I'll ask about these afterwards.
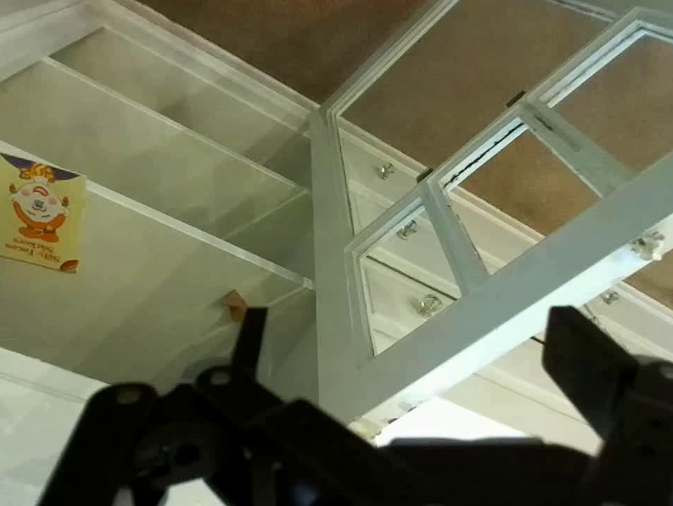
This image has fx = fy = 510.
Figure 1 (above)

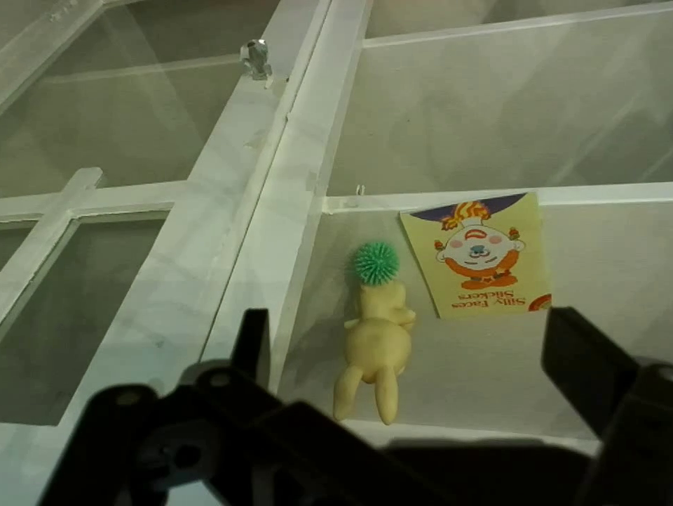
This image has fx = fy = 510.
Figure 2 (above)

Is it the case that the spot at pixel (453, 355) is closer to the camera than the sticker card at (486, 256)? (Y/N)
N.
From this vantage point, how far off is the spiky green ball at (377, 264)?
44.1 cm.
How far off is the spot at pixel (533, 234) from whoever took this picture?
41.8 cm.
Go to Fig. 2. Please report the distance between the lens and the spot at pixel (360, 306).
47.1 cm.
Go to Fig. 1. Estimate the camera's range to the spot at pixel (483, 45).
119.0 cm.
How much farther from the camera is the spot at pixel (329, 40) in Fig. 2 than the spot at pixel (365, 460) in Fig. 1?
48.5 cm.
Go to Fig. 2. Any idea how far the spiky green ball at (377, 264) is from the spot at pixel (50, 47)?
71.1 cm.
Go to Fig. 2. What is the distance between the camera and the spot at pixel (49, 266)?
41.3 cm.
